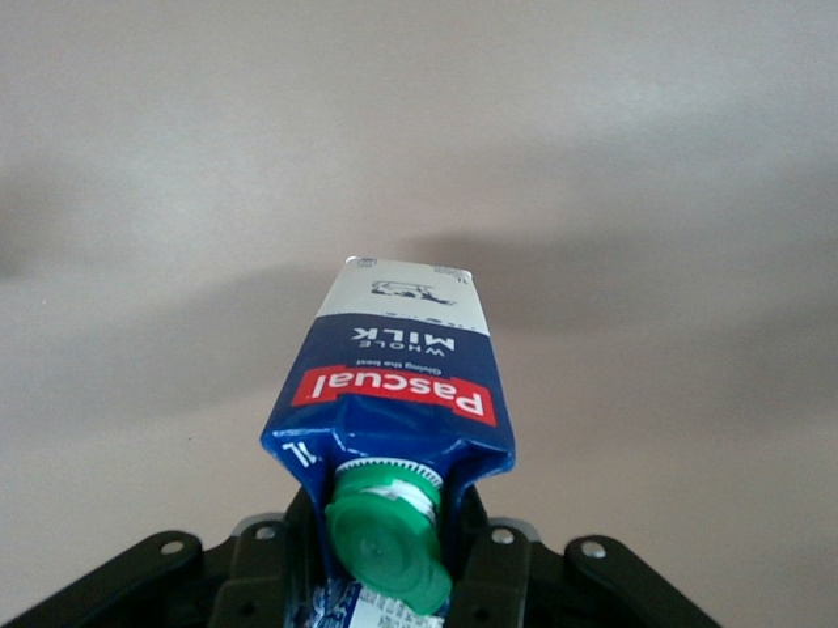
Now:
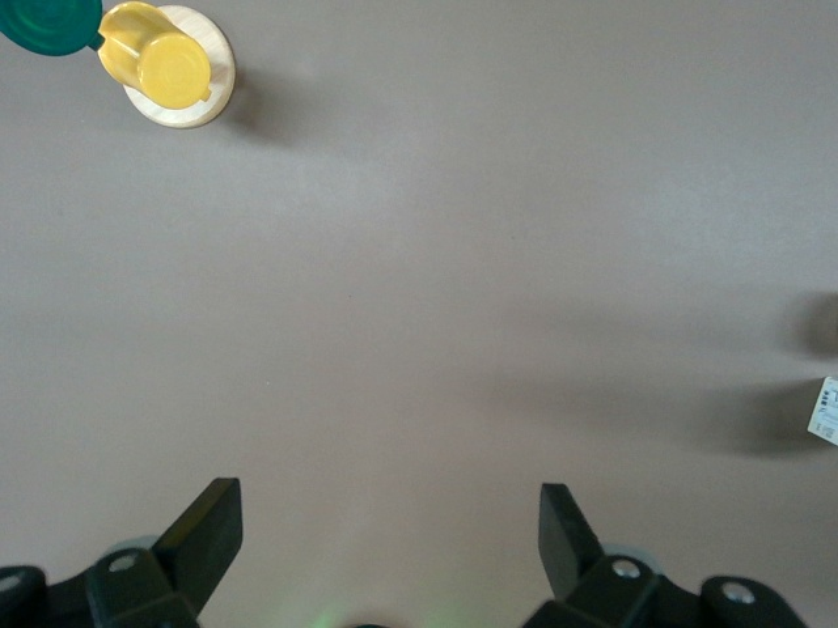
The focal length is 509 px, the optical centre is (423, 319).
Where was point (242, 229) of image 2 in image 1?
[6, 403]
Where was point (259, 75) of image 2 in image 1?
out of view
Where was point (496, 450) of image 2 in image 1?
hidden
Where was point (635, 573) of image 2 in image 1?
on the gripper
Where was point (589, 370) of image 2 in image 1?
[529, 428]
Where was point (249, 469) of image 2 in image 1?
out of view
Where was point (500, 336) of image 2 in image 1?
hidden
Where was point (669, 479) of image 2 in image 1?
[664, 515]
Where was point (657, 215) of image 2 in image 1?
[557, 209]
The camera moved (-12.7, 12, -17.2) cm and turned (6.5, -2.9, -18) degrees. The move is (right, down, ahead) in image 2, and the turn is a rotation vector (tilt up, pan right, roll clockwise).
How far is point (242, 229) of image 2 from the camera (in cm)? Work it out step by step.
Match in image 1: (6, 403)
Lens distortion: small
Corrected for the turn = (6, 403) rotated by (-6.5, 2.9, 18) degrees = (29, 331)
Shift in x = 29 - 242 = -213 px
Pixels from centre = 29 - 423 = -394 px
Depth = (focal length × move right - pixels from centre × move ahead) / shift = (509 × (-12.7) - (-394) × (-17.2)) / (-213) = (-6464.3 - 6776.8) / (-213) = -13241.1 / (-213) = 62.2 cm
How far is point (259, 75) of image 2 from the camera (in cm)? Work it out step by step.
Match in image 1: out of view, so can't triangulate
Depth by eye ≈ 58.3 cm
